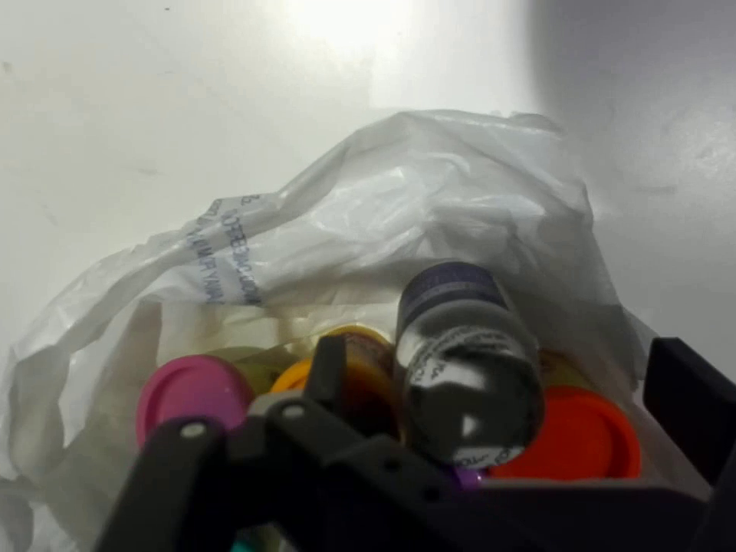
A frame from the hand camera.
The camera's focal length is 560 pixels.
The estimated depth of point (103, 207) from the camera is 25 centimetres.
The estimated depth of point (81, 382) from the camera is 23 centimetres.
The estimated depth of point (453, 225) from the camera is 20 centimetres.
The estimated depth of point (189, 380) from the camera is 22 centimetres.
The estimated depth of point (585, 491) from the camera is 9 centimetres.
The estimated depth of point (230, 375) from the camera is 22 centimetres.
